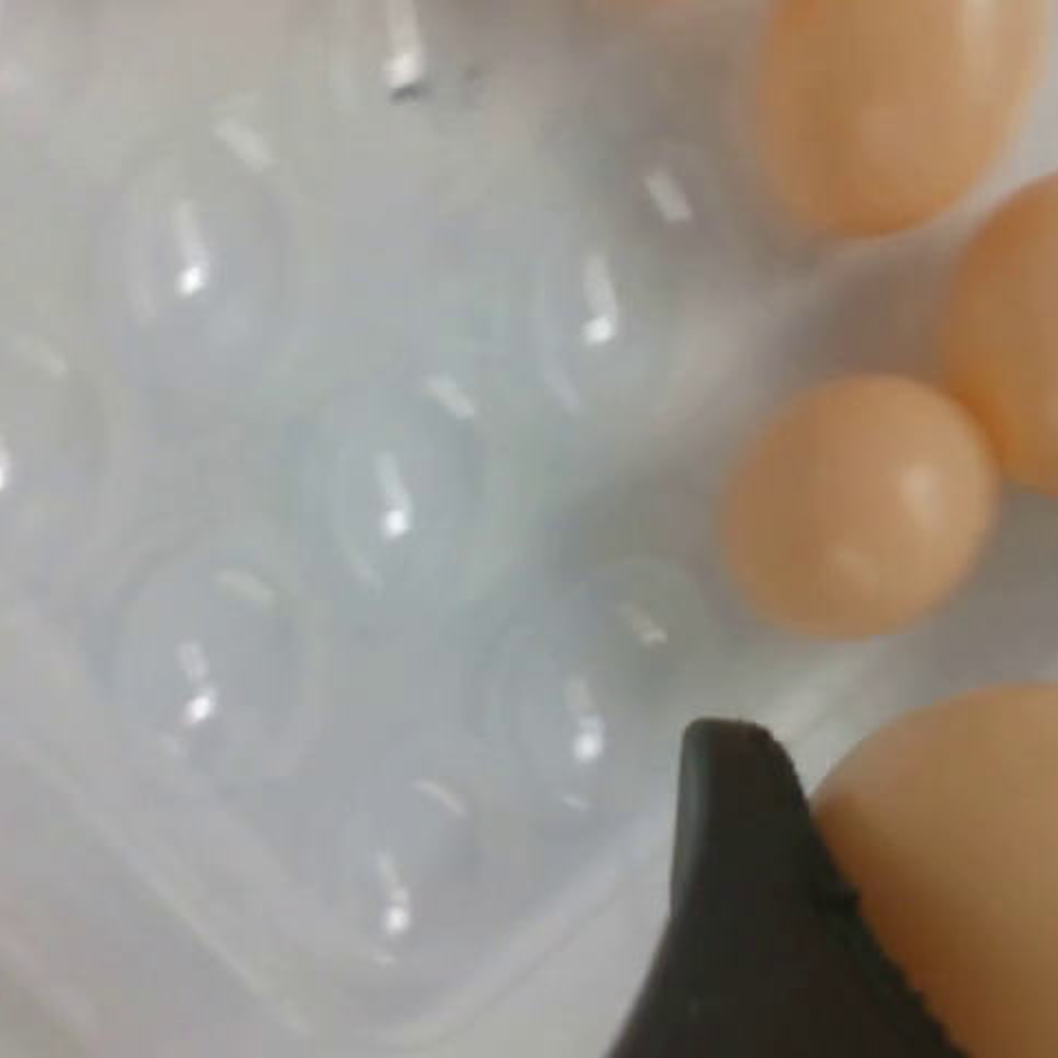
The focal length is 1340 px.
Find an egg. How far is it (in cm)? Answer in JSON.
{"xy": [858, 501], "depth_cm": 20.9}
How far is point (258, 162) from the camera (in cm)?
24.9
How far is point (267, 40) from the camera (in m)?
0.24
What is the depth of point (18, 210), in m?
0.25
